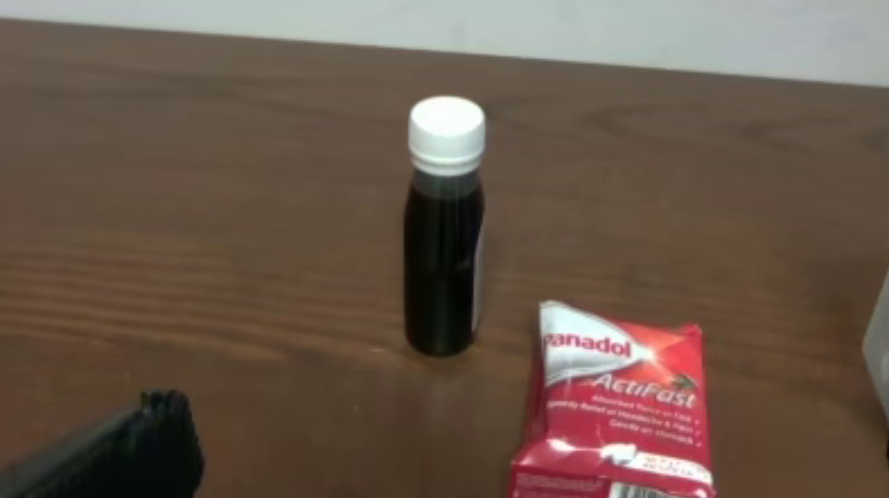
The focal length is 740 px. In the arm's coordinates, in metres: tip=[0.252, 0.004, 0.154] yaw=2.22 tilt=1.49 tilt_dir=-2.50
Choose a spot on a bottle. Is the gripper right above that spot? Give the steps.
Bottle: pixel (447, 118)
Where the gripper would land: below the picture
Gap right in the picture: about -0.026 m
Gap up in the picture: about 0.186 m
Picture right, in the arm's axes = (cos(yaw), sin(yaw)) = (cos(2.22), sin(2.22)) = (-0.605, 0.797)
Picture up, in the arm's axes = (-sin(yaw), cos(yaw)) = (-0.797, -0.605)
Move = gap right * picture right + gap up * picture up = -0.026 * (-0.605, 0.797) + 0.186 * (-0.797, -0.605) = (-0.133, -0.133) m
Target = tip + move = (0.252, 0.004) + (-0.133, -0.133) = (0.119, -0.129) m
Distance to move = sqrt((-0.133)^2 + (-0.133)^2) = 0.188 m
Lined up (within 0.02 m)? 0.188 >= 0.02, so no
